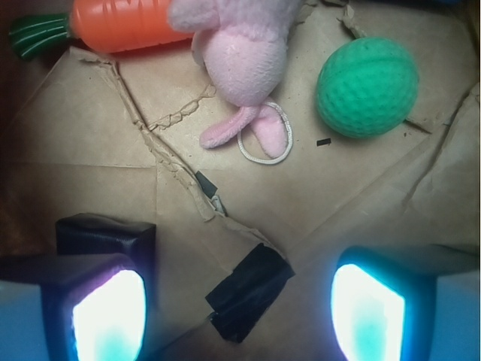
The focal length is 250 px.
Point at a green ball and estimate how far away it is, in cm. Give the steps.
Position in the image: (367, 87)
Edges: (316, 87), (418, 87)
Size in the image = 418 − 316 = 102 px
Physical size ≈ 3.8 cm
Depth = focal length × physical size / size in the image = 250 × 3.8 / 102 = 9.3 cm
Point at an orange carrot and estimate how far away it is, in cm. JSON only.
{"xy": [119, 27], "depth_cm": 10.2}
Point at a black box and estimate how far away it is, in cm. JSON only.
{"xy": [105, 235], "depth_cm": 11.3}
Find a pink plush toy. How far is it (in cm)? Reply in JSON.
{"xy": [240, 53], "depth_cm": 9.0}
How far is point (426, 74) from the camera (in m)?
0.116
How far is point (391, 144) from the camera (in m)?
0.125
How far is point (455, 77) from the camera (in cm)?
11.5
